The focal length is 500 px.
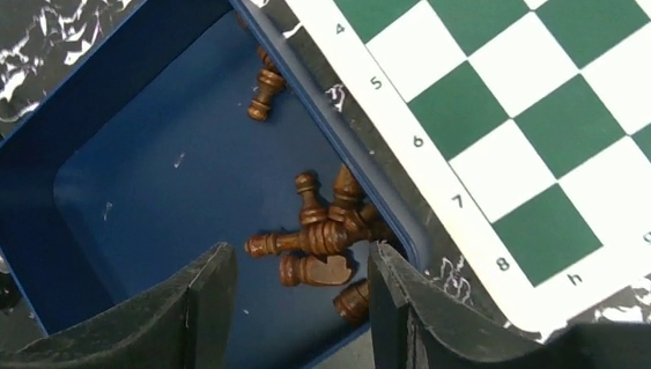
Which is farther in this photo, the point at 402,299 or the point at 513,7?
the point at 513,7

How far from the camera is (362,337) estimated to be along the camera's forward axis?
0.27 metres

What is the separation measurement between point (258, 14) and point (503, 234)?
16.2 cm

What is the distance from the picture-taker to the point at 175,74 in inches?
11.66

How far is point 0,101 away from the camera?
339 mm

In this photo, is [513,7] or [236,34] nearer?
[513,7]

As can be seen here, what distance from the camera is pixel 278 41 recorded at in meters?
0.24

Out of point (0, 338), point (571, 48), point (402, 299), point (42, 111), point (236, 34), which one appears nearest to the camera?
point (402, 299)

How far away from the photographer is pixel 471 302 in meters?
0.25

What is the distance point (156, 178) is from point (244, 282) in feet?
0.27

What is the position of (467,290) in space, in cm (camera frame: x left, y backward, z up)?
(-7.2, -25.2, -5.4)

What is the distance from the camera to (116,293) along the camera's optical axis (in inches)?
12.18

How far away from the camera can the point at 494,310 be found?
0.815 feet

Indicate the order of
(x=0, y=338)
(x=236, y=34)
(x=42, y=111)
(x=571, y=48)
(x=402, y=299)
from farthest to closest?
(x=0, y=338), (x=236, y=34), (x=42, y=111), (x=571, y=48), (x=402, y=299)

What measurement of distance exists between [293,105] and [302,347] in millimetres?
132

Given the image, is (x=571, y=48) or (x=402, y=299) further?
(x=571, y=48)

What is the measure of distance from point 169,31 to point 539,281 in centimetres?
22.8

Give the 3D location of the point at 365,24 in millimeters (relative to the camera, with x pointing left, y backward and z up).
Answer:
(-21, -265, 84)

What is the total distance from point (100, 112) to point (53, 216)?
7.6 cm

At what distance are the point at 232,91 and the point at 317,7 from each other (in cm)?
6.6

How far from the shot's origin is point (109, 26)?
31.3 cm

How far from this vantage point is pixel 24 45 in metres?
0.33

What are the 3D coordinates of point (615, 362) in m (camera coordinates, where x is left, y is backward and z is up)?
(-0.019, -0.033, -0.012)
